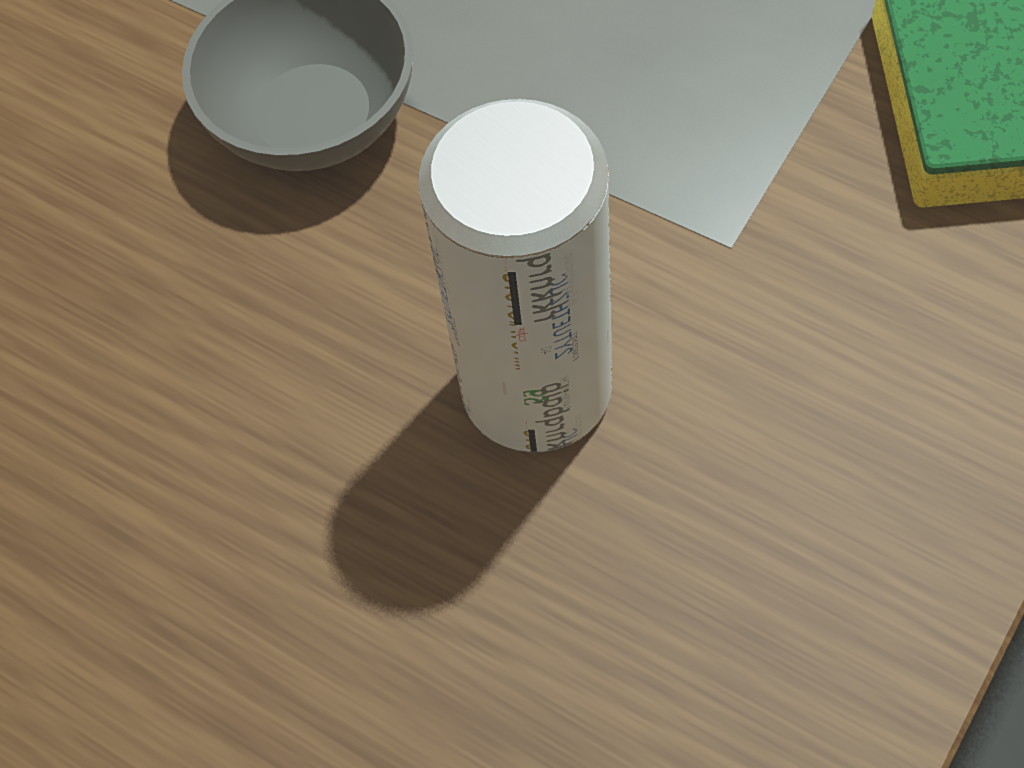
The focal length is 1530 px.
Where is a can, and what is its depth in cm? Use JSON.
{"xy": [523, 269], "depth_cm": 42.0}
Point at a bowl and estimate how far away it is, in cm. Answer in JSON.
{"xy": [298, 78], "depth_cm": 60.8}
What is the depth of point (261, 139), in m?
0.59
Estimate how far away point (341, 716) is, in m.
0.49
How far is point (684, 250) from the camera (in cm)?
56.4
